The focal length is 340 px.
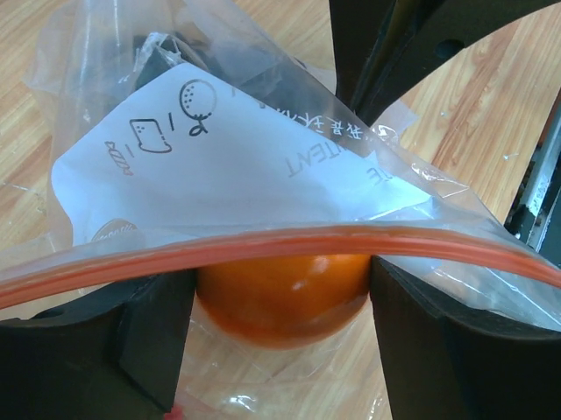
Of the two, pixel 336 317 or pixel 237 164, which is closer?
pixel 237 164

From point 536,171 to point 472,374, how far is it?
0.263 m

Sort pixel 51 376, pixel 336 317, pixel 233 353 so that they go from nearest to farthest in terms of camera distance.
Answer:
pixel 51 376, pixel 336 317, pixel 233 353

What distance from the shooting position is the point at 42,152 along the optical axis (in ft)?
0.633

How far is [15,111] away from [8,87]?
0.016 metres

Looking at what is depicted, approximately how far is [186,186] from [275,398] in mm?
141

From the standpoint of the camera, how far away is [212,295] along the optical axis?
12.4cm

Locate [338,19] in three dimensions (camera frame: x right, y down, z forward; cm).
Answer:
(1.6, -5.8, 10.2)

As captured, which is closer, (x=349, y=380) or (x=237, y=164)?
(x=237, y=164)

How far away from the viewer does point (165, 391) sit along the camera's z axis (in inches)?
4.19

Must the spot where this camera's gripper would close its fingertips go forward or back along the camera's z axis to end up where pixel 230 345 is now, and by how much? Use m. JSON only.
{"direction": "forward", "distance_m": 0.039}

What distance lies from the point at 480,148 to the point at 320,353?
0.193 metres

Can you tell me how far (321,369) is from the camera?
0.195 meters

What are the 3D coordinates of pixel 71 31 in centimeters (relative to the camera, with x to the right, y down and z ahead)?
(-13.4, -11.4, 21.0)

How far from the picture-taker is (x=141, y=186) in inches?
4.03

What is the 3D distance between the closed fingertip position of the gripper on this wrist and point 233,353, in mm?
76

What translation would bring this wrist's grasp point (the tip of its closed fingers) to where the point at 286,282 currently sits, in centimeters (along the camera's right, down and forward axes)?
(0.1, 0.4, -3.7)

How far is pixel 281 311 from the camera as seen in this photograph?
11.4 centimetres

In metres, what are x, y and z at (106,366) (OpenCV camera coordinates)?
(-0.038, 0.032, 0.072)

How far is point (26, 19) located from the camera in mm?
211

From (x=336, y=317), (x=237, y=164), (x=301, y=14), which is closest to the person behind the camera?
(x=237, y=164)

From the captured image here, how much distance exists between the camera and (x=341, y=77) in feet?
0.411

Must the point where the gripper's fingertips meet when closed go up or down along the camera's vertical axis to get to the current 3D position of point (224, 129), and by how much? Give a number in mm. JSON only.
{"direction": "up", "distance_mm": 42}

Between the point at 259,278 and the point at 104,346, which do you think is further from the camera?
the point at 259,278

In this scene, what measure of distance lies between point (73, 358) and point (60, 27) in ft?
0.765

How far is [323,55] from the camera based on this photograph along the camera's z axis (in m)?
0.250

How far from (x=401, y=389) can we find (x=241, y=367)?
106 millimetres
